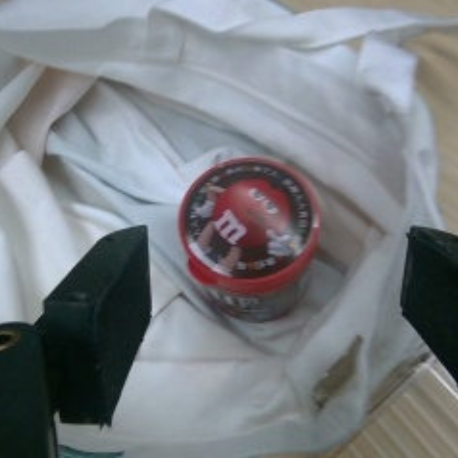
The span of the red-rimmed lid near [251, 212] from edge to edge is sixty-two millimetres.
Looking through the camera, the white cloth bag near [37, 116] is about two hundred seventy-nine millimetres away.
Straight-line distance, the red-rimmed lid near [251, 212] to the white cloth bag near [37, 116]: one hundred eighty-two millimetres.
